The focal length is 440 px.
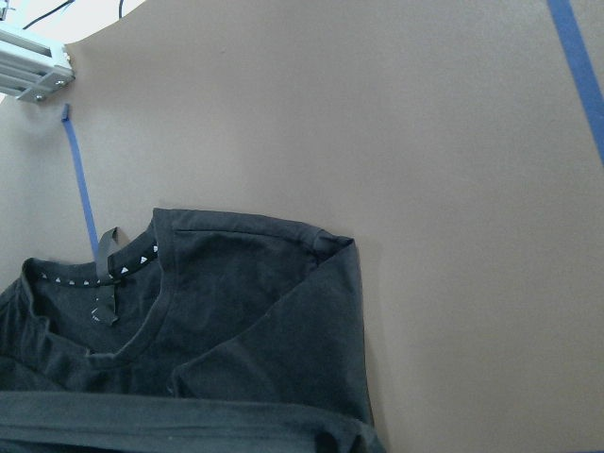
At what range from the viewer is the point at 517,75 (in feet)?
0.822

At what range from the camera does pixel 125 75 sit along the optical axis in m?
0.387

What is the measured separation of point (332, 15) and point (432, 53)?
0.077 m

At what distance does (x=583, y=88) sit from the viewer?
0.236m

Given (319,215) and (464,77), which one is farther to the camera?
(319,215)

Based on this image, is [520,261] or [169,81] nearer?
[520,261]

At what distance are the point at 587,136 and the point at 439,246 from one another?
0.099 m

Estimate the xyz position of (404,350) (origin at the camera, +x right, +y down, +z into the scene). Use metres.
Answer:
(0.065, 0.081, 0.281)

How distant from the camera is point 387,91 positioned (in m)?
0.284

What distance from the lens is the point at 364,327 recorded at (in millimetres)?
294

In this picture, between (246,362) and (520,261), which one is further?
(246,362)

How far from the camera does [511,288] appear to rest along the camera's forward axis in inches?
9.95

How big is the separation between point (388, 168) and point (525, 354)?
0.448 feet

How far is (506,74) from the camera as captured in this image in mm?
253

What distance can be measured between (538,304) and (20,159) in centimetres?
49.0

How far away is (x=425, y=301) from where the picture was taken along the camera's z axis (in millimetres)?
275

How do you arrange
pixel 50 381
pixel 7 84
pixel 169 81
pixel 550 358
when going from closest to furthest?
pixel 550 358 → pixel 169 81 → pixel 7 84 → pixel 50 381

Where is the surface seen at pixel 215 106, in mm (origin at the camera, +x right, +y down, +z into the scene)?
(-69, -94, 345)

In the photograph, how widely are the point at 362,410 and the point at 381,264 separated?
0.312 ft

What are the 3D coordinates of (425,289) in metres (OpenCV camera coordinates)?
(0.077, 0.040, 0.275)

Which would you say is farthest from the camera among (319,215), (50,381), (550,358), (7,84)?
(50,381)

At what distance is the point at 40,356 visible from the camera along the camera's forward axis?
17.36 inches

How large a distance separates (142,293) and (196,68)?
0.639ft
